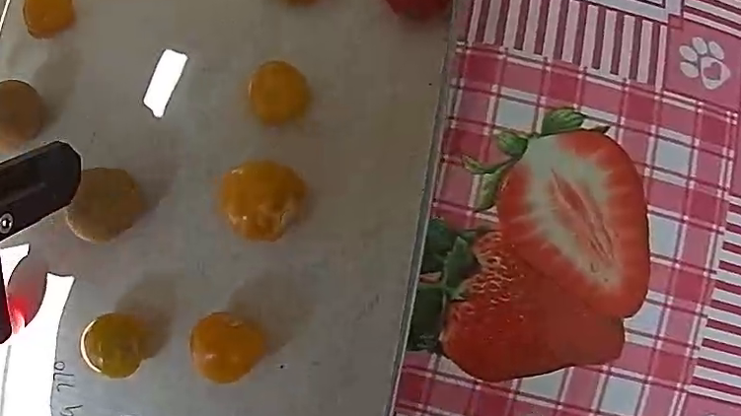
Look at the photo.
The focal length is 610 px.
The width across the yellow-orange tomato seen at x=258, y=194 works out to 2.8 centimetres.
Seen from the camera, the kiwi seen at x=11, y=114 lies at a depth of 21.3 centimetres.
